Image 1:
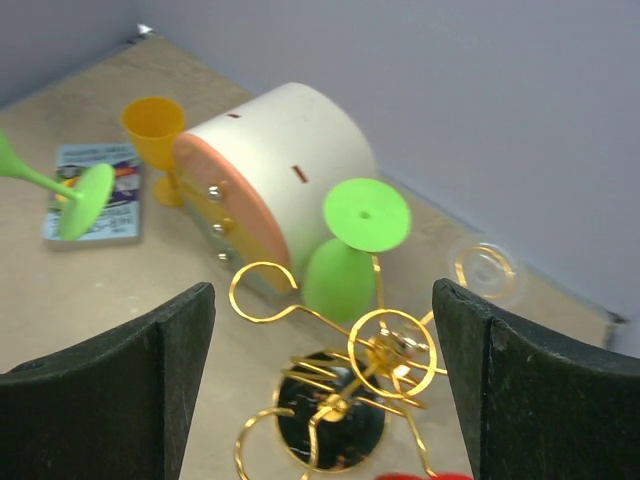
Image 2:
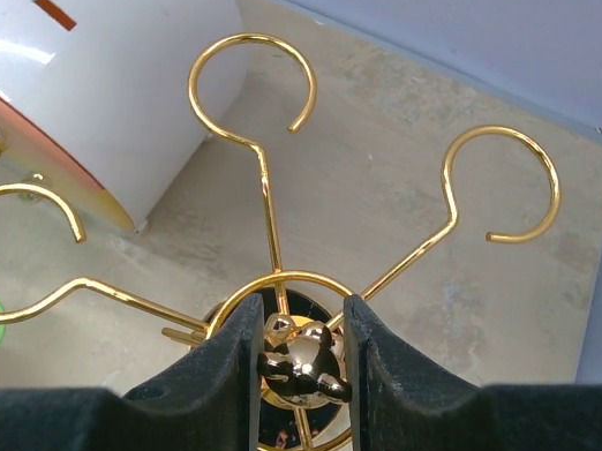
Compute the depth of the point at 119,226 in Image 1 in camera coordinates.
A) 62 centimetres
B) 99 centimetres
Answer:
A
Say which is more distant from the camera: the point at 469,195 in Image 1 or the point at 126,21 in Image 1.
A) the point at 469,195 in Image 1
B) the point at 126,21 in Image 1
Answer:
B
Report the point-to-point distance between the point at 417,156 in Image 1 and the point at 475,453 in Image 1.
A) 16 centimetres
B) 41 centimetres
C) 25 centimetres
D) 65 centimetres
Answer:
D
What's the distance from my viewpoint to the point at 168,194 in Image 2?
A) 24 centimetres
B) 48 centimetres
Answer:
B
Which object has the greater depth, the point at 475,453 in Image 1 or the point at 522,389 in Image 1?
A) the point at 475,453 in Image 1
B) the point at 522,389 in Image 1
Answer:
A
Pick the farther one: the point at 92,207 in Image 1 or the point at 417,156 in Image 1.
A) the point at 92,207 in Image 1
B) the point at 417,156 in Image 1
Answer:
B
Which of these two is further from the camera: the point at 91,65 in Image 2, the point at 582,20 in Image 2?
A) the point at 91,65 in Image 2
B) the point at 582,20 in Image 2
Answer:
B
